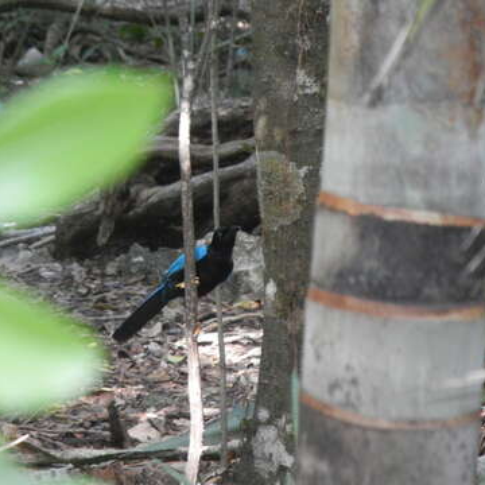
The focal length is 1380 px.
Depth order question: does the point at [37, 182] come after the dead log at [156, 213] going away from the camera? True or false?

false

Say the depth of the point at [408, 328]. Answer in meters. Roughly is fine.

roughly 1.34 meters

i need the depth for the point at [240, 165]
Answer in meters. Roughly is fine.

roughly 3.35 meters

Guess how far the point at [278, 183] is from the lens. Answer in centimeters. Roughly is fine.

roughly 195 centimeters

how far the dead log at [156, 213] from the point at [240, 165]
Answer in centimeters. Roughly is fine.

roughly 24 centimeters

